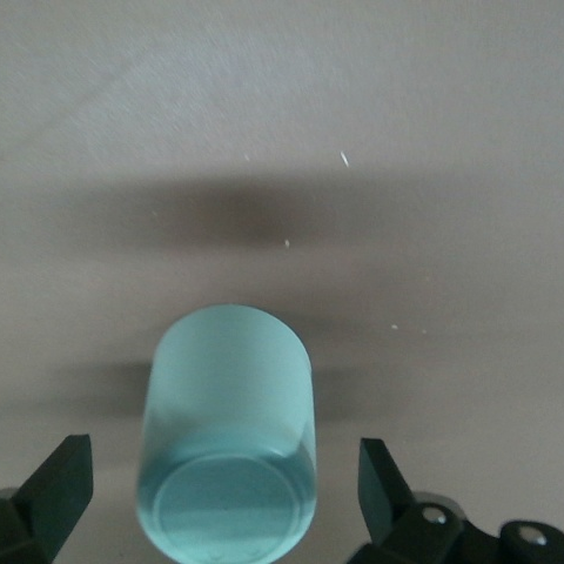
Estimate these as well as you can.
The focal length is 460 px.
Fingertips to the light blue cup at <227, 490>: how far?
3.3 centimeters

